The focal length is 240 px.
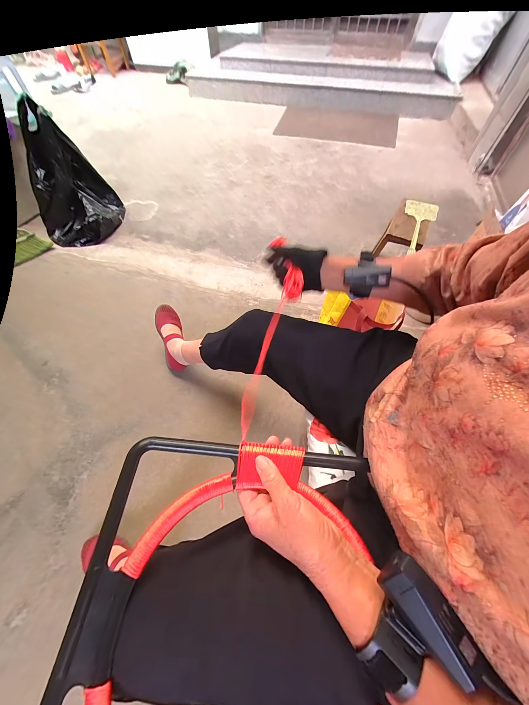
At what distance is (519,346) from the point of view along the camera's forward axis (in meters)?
0.17

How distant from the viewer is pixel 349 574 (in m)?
0.22

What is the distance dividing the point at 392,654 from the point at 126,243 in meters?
1.73

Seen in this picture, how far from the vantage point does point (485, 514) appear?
16.7cm

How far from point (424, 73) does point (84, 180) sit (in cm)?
213.2

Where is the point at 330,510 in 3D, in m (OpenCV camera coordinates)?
(0.075, 0.180, 0.277)

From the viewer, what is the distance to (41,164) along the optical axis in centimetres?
122.5

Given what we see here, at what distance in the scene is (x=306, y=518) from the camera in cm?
23.7

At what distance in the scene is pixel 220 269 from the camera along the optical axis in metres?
1.27

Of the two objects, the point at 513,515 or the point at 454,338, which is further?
the point at 454,338

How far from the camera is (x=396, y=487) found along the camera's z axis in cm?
24.1

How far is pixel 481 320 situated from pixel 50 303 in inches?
57.04

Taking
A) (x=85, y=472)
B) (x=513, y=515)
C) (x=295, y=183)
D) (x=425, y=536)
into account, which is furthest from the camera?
(x=295, y=183)

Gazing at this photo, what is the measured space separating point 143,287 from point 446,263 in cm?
118.8

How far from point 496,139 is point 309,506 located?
2.40m

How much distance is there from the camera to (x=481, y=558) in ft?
0.55

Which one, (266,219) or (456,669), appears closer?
(456,669)

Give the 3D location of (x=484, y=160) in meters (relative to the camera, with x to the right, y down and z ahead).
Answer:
(1.399, -1.223, 1.553)

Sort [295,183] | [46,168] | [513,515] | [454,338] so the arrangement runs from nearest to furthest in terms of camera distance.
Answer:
[513,515] < [454,338] < [46,168] < [295,183]

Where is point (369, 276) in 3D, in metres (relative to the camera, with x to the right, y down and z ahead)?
(0.166, -0.120, 0.385)

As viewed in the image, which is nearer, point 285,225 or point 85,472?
point 85,472

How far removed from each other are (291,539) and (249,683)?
0.415ft

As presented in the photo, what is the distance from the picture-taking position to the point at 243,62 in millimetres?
1749
